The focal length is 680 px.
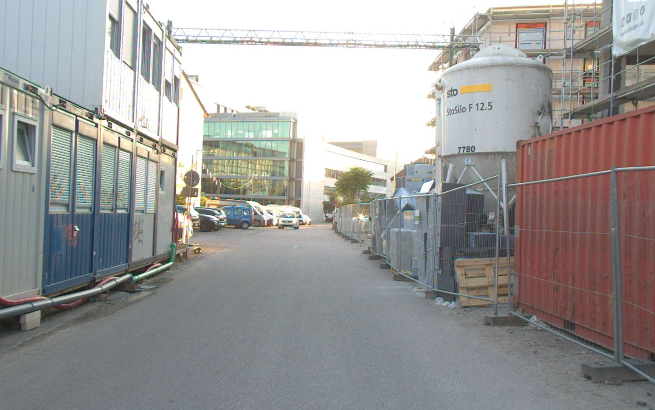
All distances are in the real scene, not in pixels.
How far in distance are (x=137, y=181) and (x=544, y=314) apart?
9.02m

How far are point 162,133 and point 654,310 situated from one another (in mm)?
12908

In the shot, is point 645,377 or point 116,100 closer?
point 645,377

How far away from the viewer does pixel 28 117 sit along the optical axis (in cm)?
890

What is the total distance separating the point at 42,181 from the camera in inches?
374

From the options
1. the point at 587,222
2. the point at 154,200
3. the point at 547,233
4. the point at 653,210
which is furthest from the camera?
the point at 154,200

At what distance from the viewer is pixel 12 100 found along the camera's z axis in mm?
8397

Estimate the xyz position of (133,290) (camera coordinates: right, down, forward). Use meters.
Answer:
(-4.00, 1.69, 14.06)

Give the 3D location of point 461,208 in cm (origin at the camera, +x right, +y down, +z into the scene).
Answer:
(254, 6, 1285)

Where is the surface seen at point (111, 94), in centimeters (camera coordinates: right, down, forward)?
(-398, -194, 1259)

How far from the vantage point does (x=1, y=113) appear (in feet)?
26.6

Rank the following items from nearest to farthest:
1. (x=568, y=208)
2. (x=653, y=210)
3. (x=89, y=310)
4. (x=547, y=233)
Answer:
(x=653, y=210)
(x=568, y=208)
(x=547, y=233)
(x=89, y=310)

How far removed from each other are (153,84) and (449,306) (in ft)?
28.6

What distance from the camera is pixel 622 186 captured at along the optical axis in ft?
24.4

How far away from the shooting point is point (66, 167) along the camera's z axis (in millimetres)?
10360

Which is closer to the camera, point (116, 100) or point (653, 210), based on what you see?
point (653, 210)

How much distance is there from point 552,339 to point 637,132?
9.60 ft

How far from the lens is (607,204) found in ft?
25.6

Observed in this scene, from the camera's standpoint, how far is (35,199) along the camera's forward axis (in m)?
9.12

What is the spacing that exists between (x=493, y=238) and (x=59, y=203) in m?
7.60

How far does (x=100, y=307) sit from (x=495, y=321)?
6544 mm

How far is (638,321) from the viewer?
713 cm

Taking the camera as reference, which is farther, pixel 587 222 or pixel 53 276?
pixel 53 276
